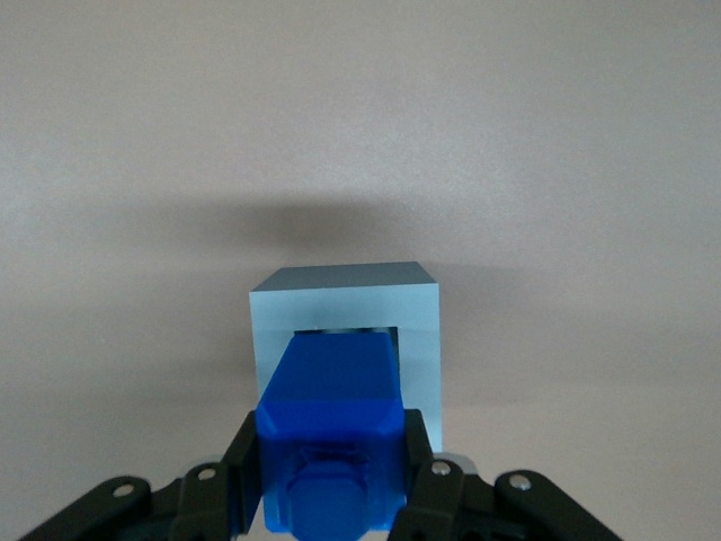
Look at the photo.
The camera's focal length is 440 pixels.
What distance separates point (693,309) from the camera? Give it in centimeters.
Answer:
29.1 centimetres
camera-to-point (599,152) minus camera-to-point (417,306)? Give it in centimeters.
Answer:
7.0 centimetres
Of point (403,356) and point (61,125), which one is farther from the camera?
Answer:
point (61,125)
